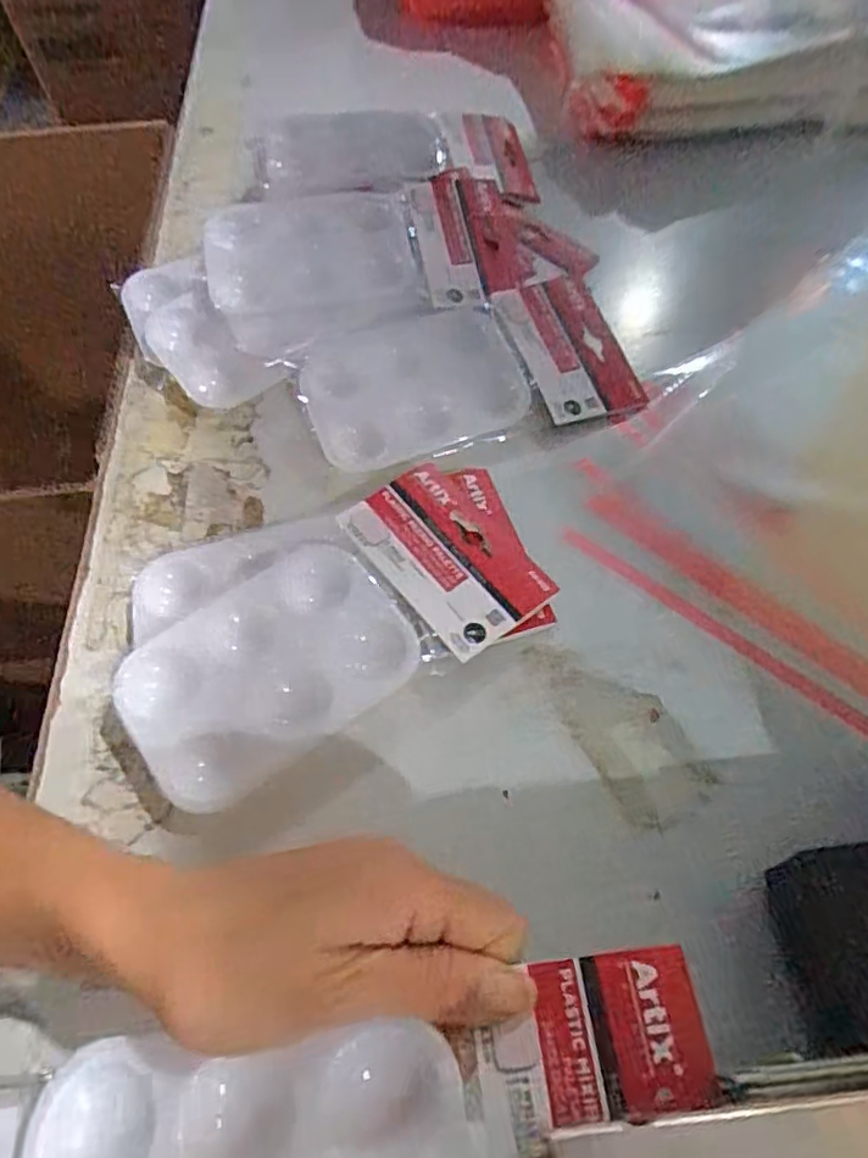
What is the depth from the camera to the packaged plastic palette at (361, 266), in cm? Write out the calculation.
Edge pixels: (208, 291), (486, 248)
Actual size across the line of sight ≈ 17.5 cm
Size in the image = √((486 - 208)² + (291 - 248)²) = 281 px
Focal length ≈ 700 px
Depth = focal length × actual size / size in the image = 700 × 17.5 / 281 = 43.6 cm
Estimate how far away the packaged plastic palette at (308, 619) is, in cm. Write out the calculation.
Edge pixels: (118, 720), (503, 503)
Actual size across the line of sight ≈ 20.8 cm
Size in the image = √((503 - 118)² + (720 - 503)²) = 442 px
Depth = focal length × actual size / size in the image = 700 × 20.8 / 442 = 32.9 cm
